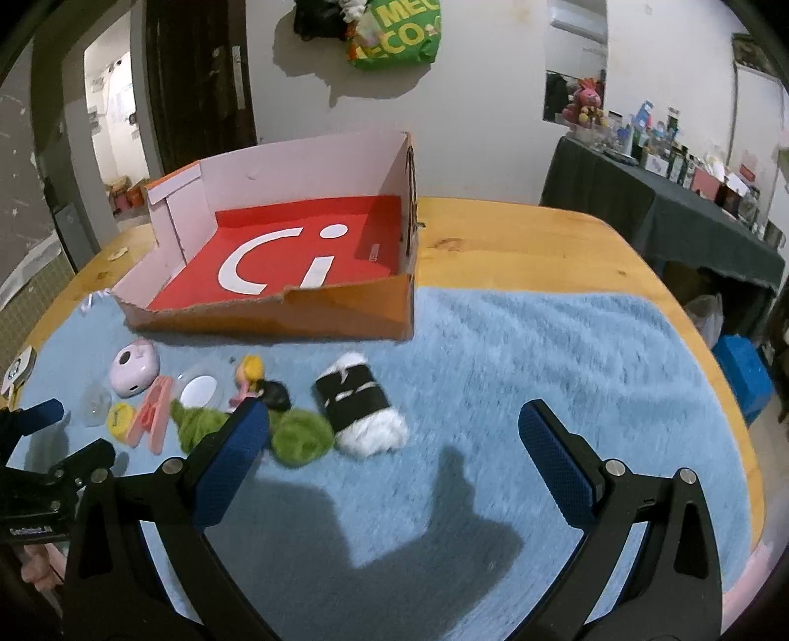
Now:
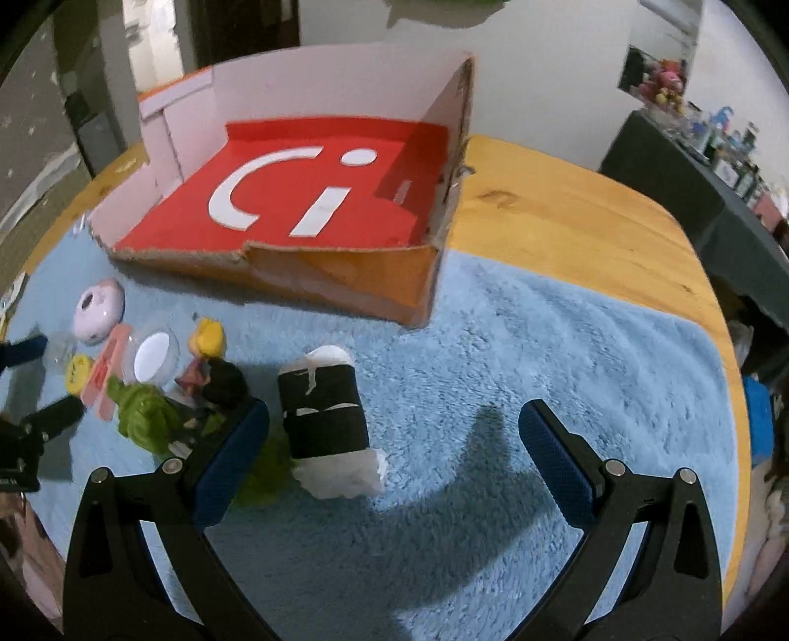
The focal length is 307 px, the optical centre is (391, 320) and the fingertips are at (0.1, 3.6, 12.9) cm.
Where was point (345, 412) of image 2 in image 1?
[370, 391]
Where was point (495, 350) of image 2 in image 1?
[465, 342]
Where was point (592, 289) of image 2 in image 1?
[533, 289]
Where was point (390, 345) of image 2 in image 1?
[391, 352]
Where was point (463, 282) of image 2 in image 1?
[432, 306]
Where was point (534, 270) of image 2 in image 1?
[485, 287]
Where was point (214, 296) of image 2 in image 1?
[245, 343]
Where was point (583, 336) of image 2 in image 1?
[530, 322]
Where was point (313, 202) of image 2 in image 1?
[307, 269]
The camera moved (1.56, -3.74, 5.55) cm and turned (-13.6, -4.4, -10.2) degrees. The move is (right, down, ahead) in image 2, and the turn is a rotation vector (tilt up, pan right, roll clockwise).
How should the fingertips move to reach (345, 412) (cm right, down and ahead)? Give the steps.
Same point in image 1: (370, 391)
Lens distortion: small
Without the rotation = (370, 391) rotated by (13.6, 4.4, 10.2) degrees = (388, 315)
Parallax in y = 315 - 412 = -97 px
Pixels from centre = 315 - 320 = -5 px
Depth = (focal length * move down - pixels from centre * move ahead) / parallax = (307 * (-3.74) - (-5) * 5.55) / (-97) = (-1148.18 - (-27.75)) / (-97) = -1120.43 / (-97) = 11.6 cm
Right of the camera: about -1.8 cm
Down from the camera: about 3.6 cm
From the fingertips = (right, down, depth) - fingertips = (-1.8, 3.6, 11.6) - (0.1, 3.6, 12.9) = (-1.9, 0.0, -1.3) cm
Between the fingers? yes
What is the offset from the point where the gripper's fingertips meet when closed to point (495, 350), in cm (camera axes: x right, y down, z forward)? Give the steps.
Same point in image 1: (465, 342)
Lens distortion: small
Without the rotation = (465, 342) rotated by (13.6, 4.4, 10.2) degrees = (492, 284)
Parallax in y = 284 - 350 = -66 px
Pixels from centre = 284 - 320 = -36 px
Depth = (focal length * move down - pixels from centre * move ahead) / parallax = (307 * (-3.74) - (-36) * 5.55) / (-66) = (-1148.18 - (-199.8)) / (-66) = -948.38 / (-66) = 14.4 cm
Right of the camera: about 5.1 cm
Down from the camera: about 1.5 cm
From the fingertips = (right, down, depth) - fingertips = (5.1, 1.5, 14.4) - (0.1, 3.6, 12.9) = (5.0, -2.1, 1.5) cm
Between the fingers? no
